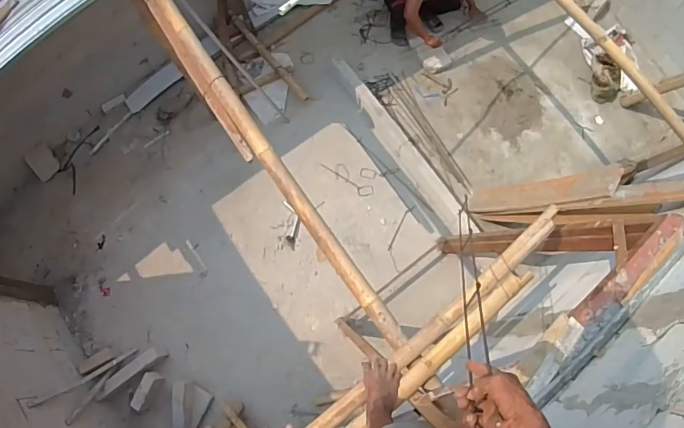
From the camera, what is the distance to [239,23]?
3.50m

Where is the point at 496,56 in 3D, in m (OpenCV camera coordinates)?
(1.202, -1.284, 3.580)

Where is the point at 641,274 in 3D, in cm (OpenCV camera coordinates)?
(78.6, 15.5, 109.0)

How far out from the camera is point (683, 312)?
84.7 centimetres

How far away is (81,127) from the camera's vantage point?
341.4 cm

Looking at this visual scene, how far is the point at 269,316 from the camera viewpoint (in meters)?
3.00

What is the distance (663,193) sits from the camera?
1532 millimetres

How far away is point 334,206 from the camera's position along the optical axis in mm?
3425

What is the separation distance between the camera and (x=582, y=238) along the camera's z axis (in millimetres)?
1507

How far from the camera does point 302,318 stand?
302.0 cm

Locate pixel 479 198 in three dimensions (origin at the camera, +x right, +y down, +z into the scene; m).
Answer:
(0.954, -0.113, 3.277)

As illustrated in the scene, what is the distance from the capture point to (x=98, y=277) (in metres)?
3.15
